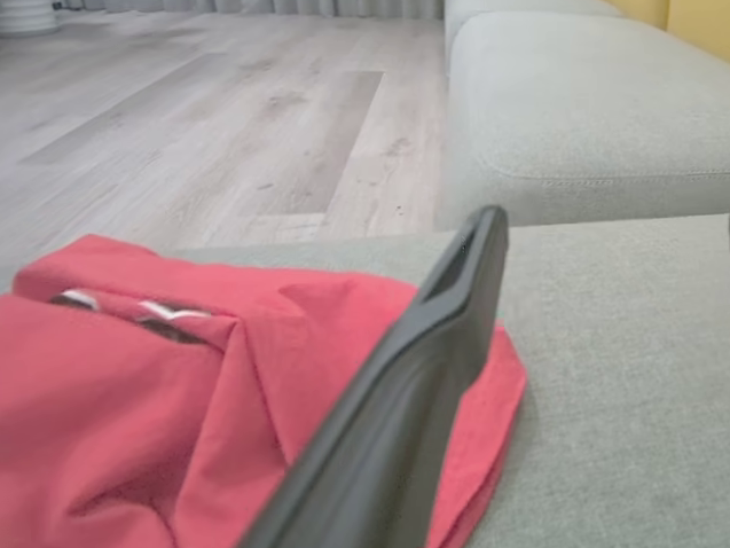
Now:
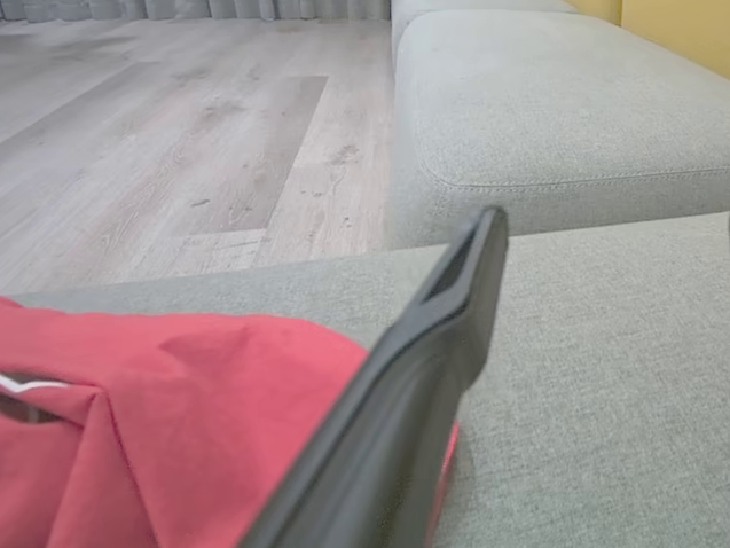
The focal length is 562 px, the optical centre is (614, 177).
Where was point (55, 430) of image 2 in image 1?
[202, 350]
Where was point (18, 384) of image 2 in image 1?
[170, 312]
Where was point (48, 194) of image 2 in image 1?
[127, 172]
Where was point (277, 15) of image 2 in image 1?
[336, 12]
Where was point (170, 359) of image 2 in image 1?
[288, 302]
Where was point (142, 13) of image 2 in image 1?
[211, 6]
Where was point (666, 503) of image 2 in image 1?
[704, 451]
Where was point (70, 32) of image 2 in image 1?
[146, 23]
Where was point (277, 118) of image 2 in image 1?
[336, 110]
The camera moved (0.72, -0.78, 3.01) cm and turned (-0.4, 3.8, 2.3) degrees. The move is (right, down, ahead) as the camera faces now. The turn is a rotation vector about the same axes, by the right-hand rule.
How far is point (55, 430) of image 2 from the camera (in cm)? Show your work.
Match in image 1: (202, 350)
Lens distortion: too large to triangulate
Depth by eye ≈ 15.6 cm
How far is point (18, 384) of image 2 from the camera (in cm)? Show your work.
Match in image 1: (170, 312)
Lens distortion: too large to triangulate
Depth by eye ≈ 16.1 cm
